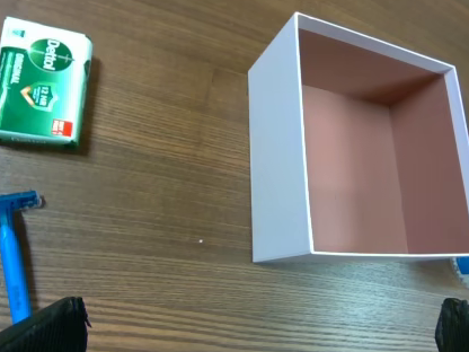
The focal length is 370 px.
**Question:** Suppose I mirror this picture across its vertical axis. Would the green box at [33, 113] then appear on the right or left?
**Answer:** right

**Question:** To set a sponge in the same half of the image as the green box at [33, 113], should the robot put it in the left or right half?
**Answer:** left

